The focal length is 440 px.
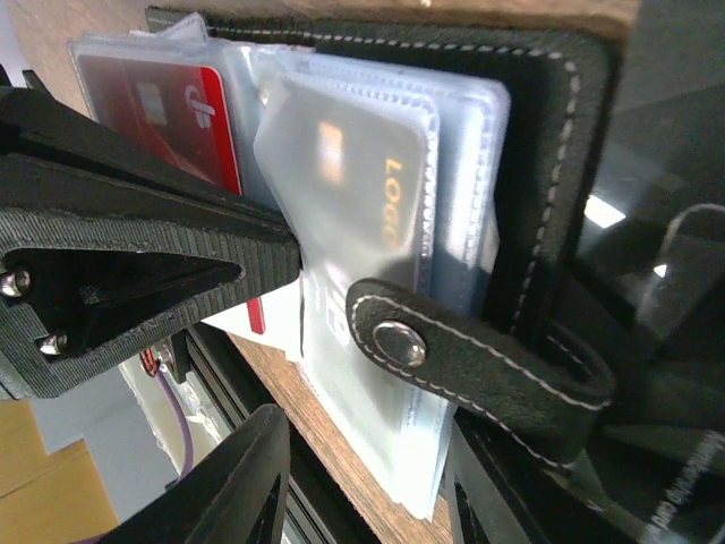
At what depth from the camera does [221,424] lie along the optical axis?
30.3 centimetres

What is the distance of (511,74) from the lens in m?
0.06

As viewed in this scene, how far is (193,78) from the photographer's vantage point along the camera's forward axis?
0.11 m

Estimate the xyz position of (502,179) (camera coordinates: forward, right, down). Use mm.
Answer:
(68, 22, -14)

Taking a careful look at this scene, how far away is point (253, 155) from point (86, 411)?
156.88 inches

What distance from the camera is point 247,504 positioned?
0.225 feet

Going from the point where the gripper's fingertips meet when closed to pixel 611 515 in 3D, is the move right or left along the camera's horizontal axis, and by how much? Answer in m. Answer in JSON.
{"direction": "right", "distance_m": 0.042}

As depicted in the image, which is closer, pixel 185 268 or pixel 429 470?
pixel 429 470

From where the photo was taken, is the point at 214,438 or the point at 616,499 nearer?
the point at 616,499

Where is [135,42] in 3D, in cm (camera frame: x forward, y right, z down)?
(11.5, -5.9, -6.0)

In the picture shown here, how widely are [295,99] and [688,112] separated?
6.7 centimetres

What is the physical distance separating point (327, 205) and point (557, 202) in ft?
0.15

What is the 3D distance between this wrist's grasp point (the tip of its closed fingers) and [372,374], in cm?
1.3

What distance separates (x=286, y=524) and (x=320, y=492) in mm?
65

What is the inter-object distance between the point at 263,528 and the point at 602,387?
0.209ft

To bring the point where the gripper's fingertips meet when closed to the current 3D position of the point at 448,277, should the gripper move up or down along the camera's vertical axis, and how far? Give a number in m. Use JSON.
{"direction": "up", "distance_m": 0.034}

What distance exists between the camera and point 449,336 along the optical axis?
6.5cm

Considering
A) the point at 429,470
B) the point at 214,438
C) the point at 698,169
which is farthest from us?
the point at 214,438

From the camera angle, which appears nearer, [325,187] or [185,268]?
[325,187]

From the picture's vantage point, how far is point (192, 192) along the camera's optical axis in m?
0.11

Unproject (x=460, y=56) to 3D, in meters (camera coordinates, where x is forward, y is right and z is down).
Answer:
(0.067, 0.015, -0.033)

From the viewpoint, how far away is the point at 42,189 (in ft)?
0.29

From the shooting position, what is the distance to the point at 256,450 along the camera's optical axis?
0.240 ft

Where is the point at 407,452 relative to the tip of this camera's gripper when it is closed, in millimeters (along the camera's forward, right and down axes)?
(7, 9, 8)

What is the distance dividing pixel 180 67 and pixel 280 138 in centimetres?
3.5

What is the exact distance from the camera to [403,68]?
0.07 m

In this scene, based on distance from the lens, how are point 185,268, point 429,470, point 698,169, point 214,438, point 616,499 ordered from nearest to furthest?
1. point 698,169
2. point 616,499
3. point 429,470
4. point 185,268
5. point 214,438
